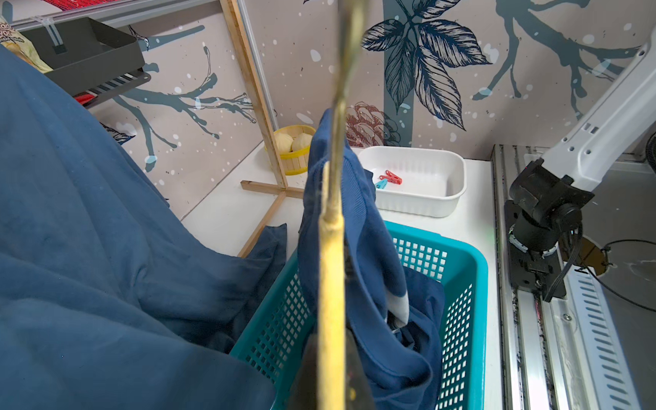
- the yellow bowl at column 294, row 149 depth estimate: 74.8 centimetres
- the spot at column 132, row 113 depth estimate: 57.3 centimetres
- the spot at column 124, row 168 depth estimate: 37.1 centimetres
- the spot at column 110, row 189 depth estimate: 30.4 centimetres
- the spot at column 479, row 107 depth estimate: 66.2 centimetres
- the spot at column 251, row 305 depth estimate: 46.0 centimetres
